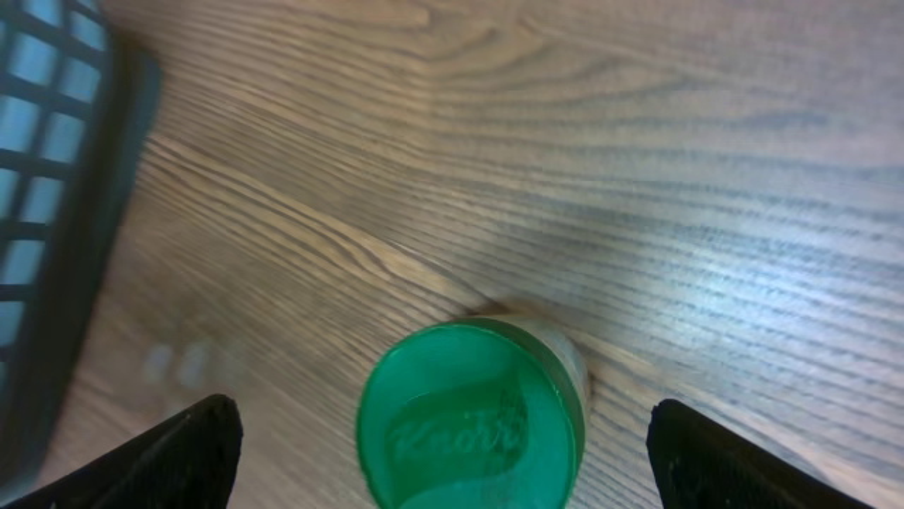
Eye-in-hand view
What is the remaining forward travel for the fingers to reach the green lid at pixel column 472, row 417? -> 22 mm
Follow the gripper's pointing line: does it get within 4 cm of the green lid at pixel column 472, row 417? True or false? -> True
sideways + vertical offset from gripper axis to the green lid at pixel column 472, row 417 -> Right 7 mm, then down 21 mm
